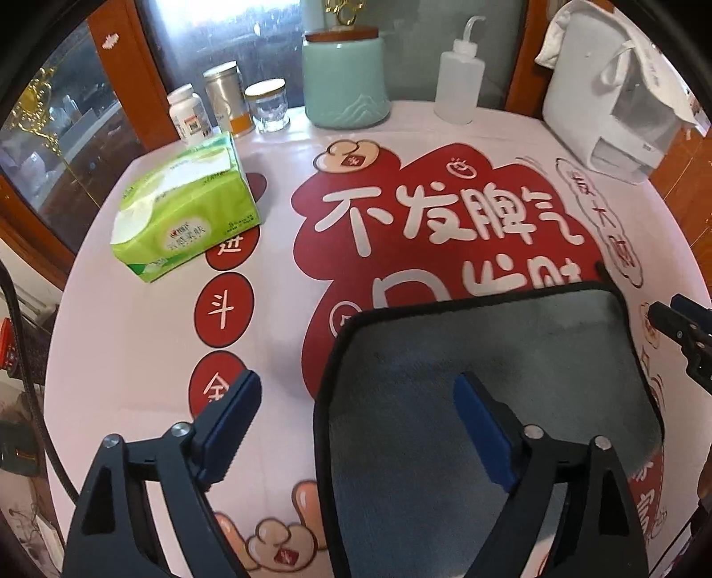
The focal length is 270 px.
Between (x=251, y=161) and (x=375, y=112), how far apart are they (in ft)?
0.538

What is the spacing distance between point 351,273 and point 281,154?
194 mm

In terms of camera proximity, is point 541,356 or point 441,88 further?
point 441,88

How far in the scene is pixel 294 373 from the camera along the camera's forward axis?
17.8 cm

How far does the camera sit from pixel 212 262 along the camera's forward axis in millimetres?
221

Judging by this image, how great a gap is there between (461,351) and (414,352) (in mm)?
32

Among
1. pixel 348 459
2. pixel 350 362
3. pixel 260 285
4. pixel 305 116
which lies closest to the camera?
pixel 348 459

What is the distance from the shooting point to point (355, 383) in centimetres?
16.9

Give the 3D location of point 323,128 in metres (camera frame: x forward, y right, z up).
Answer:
(0.309, -0.040, 0.229)

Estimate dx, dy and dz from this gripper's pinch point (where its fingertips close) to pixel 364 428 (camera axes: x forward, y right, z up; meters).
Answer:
(0.026, 0.006, -0.044)

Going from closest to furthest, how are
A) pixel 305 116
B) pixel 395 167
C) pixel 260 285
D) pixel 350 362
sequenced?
pixel 350 362 < pixel 260 285 < pixel 395 167 < pixel 305 116

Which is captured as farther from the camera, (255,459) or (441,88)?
(441,88)

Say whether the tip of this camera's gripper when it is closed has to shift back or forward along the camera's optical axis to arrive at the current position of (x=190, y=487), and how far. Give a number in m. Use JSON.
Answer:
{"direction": "back", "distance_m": 0.084}

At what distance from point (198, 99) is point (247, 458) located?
0.435 m

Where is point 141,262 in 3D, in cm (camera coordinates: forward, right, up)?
(18.7, -18.8, 3.5)

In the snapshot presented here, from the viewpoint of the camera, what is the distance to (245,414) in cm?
9.5

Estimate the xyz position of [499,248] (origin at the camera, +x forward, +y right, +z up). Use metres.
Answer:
(0.217, 0.128, 0.047)

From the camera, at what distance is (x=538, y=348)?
0.166 m

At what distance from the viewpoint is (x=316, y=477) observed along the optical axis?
0.147 m

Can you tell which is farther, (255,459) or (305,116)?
(305,116)

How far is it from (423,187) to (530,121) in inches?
13.50

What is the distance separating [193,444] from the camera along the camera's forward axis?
0.211 feet

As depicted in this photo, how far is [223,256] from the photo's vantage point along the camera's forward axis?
0.733ft

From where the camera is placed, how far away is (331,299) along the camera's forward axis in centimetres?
20.1

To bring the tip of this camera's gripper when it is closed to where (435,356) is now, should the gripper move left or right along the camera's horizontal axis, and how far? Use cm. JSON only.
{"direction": "right", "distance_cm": 5.3}

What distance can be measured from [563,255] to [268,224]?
290mm

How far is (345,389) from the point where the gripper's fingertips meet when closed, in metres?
0.043
